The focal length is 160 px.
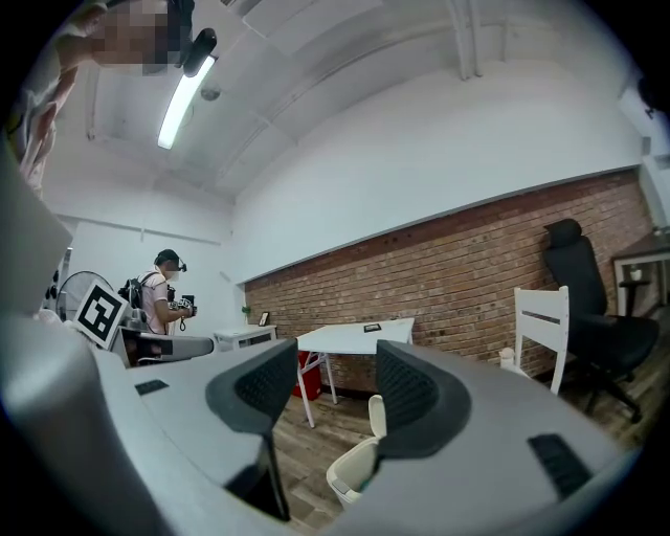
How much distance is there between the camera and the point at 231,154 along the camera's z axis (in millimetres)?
1758

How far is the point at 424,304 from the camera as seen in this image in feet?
3.424

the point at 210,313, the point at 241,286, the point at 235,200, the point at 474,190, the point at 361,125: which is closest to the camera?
the point at 474,190

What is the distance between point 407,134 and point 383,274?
48.31 inches

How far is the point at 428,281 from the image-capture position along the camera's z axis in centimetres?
104.5

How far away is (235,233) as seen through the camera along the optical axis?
243.3 cm

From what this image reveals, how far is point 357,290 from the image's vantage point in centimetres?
134.1

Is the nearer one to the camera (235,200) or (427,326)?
(427,326)

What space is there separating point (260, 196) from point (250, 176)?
0.560m

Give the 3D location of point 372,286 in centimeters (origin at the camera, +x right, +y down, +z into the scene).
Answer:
(28.9, 17.8, 127.3)

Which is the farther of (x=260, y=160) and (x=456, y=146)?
(x=260, y=160)

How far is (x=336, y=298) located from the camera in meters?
1.441

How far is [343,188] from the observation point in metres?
1.335

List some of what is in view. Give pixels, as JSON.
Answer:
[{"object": "bin", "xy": [354, 467]}]

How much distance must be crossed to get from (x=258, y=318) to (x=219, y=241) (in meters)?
1.462

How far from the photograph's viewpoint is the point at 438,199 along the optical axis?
0.931 meters

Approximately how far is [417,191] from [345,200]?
0.589 meters

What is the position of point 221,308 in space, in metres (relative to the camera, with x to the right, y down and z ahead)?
(-1.791, 0.674, 2.072)
